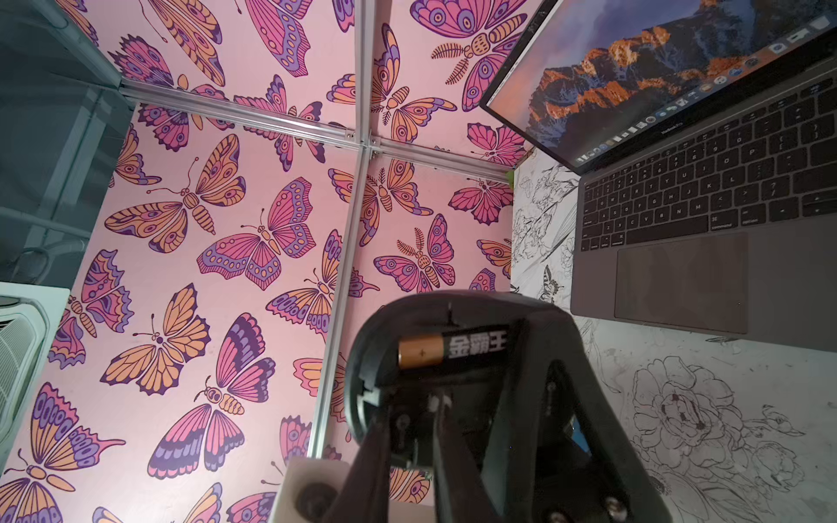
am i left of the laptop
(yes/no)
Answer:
Yes
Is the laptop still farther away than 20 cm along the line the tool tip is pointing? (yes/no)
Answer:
Yes
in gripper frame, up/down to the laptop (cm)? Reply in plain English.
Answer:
I'd say 8.8 cm up.
